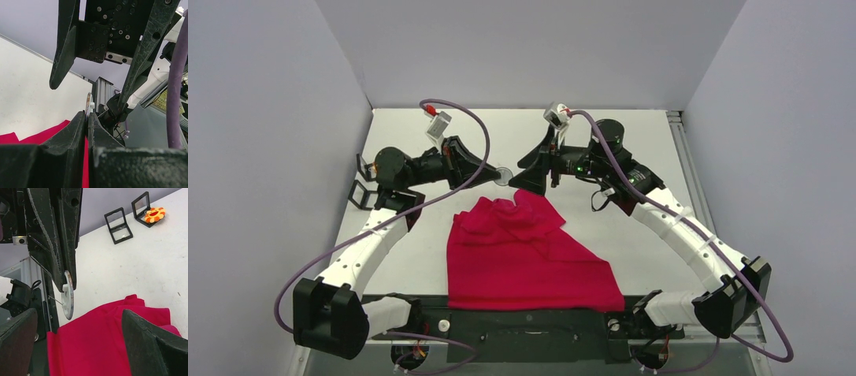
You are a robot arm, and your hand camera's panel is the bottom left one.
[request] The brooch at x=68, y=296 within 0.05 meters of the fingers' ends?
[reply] yes
